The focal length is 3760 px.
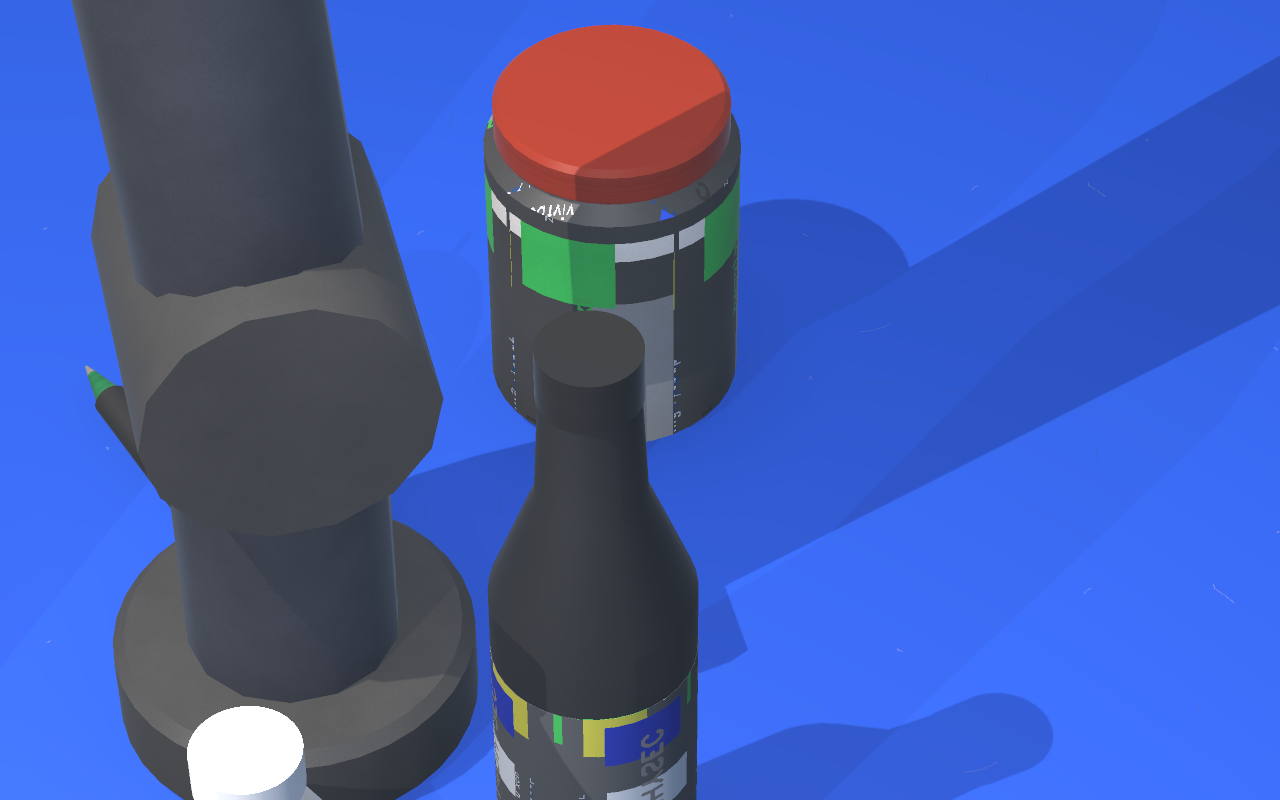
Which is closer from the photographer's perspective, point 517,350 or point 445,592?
point 445,592

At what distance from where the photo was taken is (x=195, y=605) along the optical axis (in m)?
1.17

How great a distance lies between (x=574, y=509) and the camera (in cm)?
102.6

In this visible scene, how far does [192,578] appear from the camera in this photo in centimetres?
115.6

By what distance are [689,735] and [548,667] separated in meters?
0.06

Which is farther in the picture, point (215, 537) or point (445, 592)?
point (445, 592)

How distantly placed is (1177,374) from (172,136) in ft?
1.48

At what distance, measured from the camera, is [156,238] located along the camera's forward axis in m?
1.05

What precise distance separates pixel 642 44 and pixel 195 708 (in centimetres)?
27.2

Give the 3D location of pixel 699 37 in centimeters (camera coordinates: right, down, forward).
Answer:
(2.3, -14.1, 146.8)

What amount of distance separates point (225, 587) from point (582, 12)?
40.9 centimetres

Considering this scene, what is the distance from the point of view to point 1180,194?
1.40 metres

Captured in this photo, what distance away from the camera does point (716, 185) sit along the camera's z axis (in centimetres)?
124.1

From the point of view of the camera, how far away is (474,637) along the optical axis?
1201mm

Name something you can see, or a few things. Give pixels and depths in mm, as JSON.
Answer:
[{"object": "jar", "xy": [616, 210], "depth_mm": 1228}]

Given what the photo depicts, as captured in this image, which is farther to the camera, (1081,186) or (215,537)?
(1081,186)

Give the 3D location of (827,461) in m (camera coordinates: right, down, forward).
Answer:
(0.065, 0.021, 1.300)

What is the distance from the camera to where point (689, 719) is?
109.1 cm
